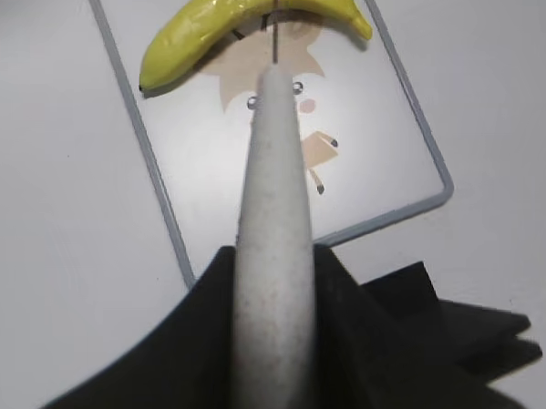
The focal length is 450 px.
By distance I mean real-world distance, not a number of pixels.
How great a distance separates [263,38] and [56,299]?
258 millimetres

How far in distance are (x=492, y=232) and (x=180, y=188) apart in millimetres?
249

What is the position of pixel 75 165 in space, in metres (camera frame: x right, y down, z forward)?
(-0.153, -0.031, 0.351)

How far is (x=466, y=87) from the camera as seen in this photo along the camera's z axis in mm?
370

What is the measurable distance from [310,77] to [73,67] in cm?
19.0

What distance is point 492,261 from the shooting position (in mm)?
356

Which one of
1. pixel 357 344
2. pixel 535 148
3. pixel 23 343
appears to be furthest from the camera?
pixel 535 148

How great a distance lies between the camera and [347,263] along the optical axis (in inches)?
13.83

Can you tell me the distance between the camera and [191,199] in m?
0.347

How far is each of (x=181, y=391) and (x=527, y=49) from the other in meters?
0.418

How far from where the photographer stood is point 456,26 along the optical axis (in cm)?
37.5

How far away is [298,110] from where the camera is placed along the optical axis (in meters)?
0.359

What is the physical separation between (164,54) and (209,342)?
0.294m

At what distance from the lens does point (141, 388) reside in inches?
2.50

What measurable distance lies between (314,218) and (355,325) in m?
0.269

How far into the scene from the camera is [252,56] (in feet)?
1.187

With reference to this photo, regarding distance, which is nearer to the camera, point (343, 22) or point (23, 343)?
point (23, 343)

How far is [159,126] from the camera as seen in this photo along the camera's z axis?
1.159 feet

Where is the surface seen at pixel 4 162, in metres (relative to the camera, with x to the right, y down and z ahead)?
(-0.207, -0.032, 0.349)

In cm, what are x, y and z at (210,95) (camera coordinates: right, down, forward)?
(-5.0, -8.8, 35.7)

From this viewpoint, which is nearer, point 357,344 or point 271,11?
point 357,344

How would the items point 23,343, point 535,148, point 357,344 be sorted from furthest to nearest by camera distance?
point 535,148 → point 23,343 → point 357,344

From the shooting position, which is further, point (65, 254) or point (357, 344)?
point (65, 254)
